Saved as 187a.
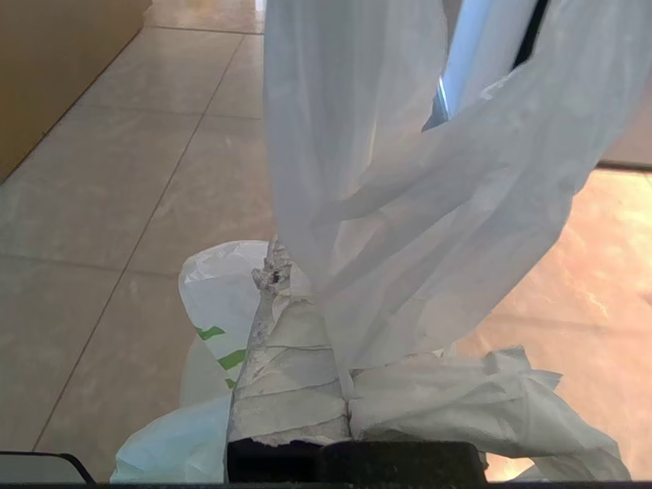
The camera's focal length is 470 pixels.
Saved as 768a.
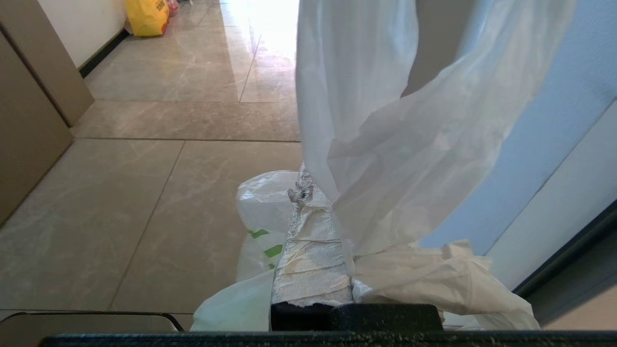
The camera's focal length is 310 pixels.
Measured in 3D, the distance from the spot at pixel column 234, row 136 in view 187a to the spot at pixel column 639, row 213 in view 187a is 1035 mm.
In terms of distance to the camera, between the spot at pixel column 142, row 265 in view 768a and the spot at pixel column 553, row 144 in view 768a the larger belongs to the spot at pixel column 142, row 265 in view 768a.
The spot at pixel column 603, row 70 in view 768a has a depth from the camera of 257 mm.
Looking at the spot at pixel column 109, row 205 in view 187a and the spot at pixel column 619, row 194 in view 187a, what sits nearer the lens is the spot at pixel column 109, row 205 in view 187a.
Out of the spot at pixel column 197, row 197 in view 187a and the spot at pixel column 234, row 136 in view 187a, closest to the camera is the spot at pixel column 197, row 197 in view 187a.
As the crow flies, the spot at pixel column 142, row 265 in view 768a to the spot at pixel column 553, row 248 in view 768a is 855 mm.
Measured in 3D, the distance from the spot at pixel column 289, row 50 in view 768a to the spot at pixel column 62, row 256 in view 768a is 1335 mm.
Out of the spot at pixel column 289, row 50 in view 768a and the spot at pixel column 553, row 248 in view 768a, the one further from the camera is the spot at pixel column 289, row 50 in view 768a.
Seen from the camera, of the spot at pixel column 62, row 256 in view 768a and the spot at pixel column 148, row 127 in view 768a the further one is the spot at pixel column 148, row 127 in view 768a.
